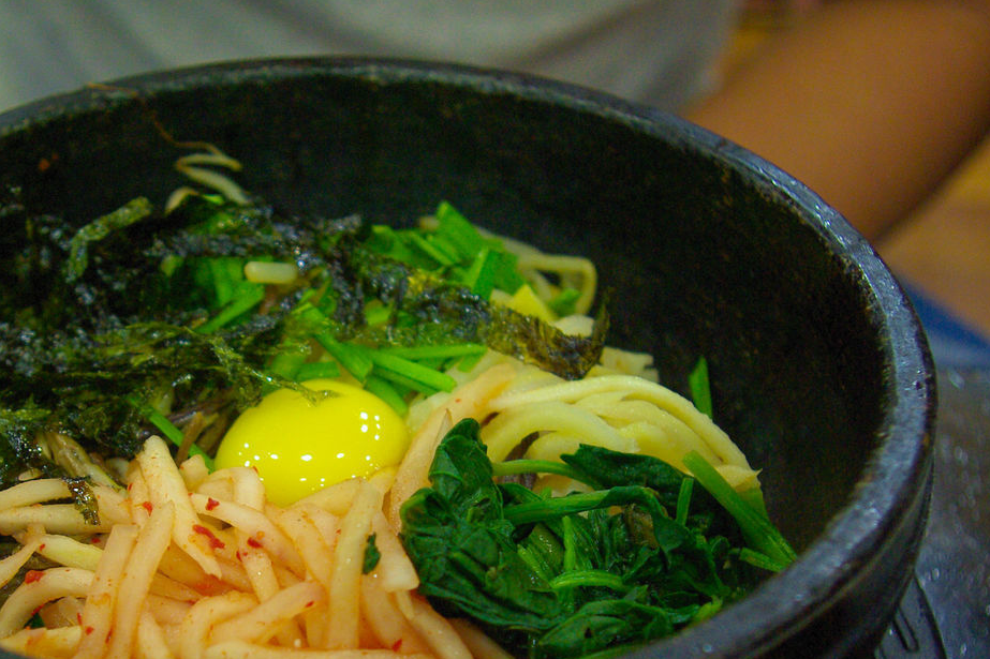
the egg yolk at (x=313, y=438) distance from lens:
28 centimeters.
straight-line distance the chopped green onion at (x=741, y=512) to the egg yolk at (x=313, y=438):
8 centimeters.
camera proximity point (x=334, y=341) vs point (x=831, y=245):
Point (x=831, y=245).
Euclidean point (x=334, y=341)–point (x=682, y=562):
8 centimeters.
point (x=303, y=540) to point (x=831, y=245) dist:
10 centimeters.
the chopped green onion at (x=741, y=512) distance from viewpoint:
25 centimeters.
depth to point (x=303, y=540):
24 centimeters.
point (x=682, y=562) camera distance:
25 centimeters.
